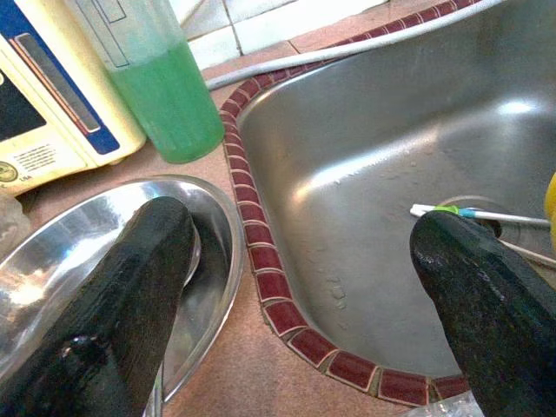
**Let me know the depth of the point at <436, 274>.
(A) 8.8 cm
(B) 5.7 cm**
(A) 8.8 cm

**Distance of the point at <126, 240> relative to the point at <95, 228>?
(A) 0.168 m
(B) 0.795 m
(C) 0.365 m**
(A) 0.168 m

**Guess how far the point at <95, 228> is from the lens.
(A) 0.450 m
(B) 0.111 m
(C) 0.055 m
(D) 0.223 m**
(D) 0.223 m

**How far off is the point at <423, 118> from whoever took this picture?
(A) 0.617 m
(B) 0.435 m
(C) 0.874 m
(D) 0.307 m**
(B) 0.435 m

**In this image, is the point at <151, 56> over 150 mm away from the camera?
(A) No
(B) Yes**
(B) Yes

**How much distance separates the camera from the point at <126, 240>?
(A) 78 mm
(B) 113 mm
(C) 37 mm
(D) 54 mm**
(A) 78 mm

